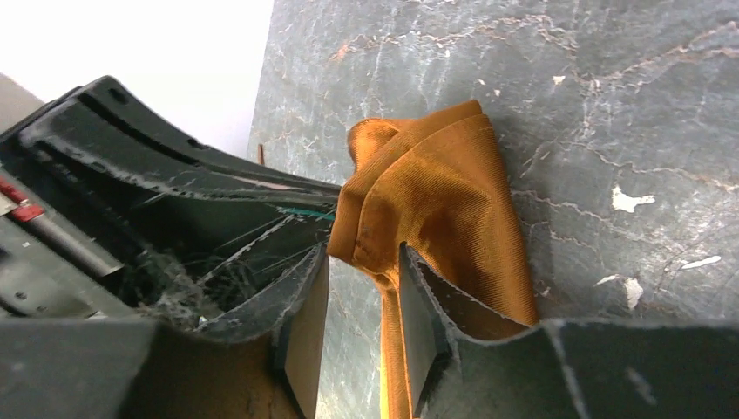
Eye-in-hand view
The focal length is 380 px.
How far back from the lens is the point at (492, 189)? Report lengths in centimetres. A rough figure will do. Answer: Somewhere near 13 cm.
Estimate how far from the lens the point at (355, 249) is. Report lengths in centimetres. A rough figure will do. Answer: The depth is 15 cm.
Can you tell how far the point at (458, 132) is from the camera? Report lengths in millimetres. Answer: The camera is 135 mm from the point at (458, 132).
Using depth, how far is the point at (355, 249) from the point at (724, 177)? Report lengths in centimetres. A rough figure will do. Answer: Approximately 11 cm.
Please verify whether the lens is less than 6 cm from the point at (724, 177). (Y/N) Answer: N
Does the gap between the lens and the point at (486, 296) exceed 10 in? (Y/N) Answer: N
